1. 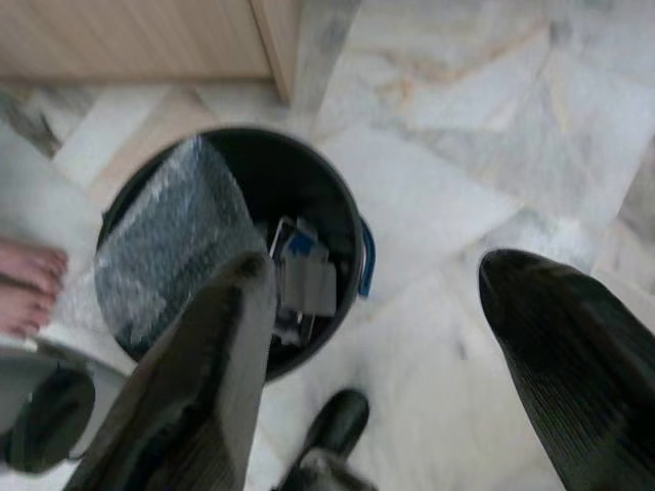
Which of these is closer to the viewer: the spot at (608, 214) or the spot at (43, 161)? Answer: Closer: the spot at (608, 214)
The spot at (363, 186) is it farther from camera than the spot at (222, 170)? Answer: yes
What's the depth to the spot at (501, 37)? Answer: Maybe 74.9cm.
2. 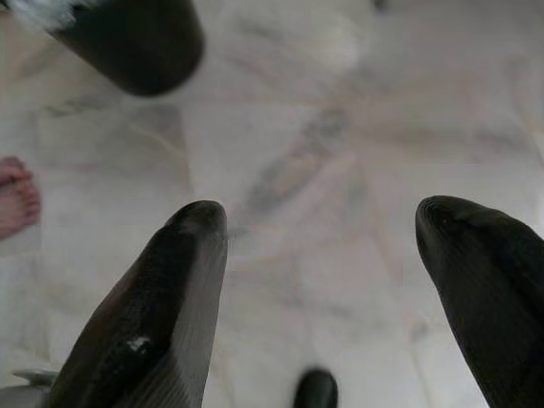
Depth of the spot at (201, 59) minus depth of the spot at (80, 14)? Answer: That's about 24.3cm.
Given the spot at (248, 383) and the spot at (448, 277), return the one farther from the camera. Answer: It's the spot at (248, 383).
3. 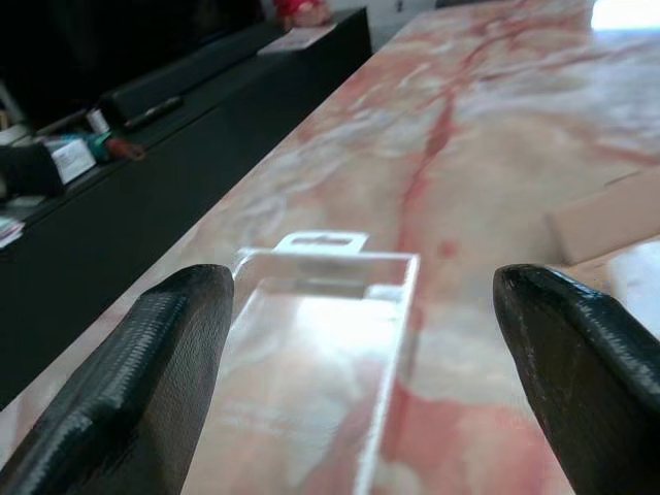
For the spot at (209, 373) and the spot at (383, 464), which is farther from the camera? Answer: That would be the spot at (383, 464).
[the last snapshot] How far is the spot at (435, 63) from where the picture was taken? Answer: Somewhere near 47.7cm.
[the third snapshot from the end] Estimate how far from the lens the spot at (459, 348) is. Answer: Roughly 63.8cm.
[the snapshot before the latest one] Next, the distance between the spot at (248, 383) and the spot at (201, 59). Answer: My estimate is 64.0cm.
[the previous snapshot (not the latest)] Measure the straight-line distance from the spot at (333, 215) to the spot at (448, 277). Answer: 59.5cm or so.
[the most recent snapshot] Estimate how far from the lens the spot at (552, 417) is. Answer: Around 7.8cm.
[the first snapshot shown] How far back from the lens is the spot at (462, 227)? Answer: 68.4cm.
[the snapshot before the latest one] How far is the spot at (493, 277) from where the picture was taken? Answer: Roughly 6.5cm.
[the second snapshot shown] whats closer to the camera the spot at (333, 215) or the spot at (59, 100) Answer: The spot at (333, 215) is closer.
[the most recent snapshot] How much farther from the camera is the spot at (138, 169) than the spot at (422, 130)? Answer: Roughly 55.7cm farther from the camera.
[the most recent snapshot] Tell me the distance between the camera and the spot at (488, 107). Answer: About 35.2cm from the camera.
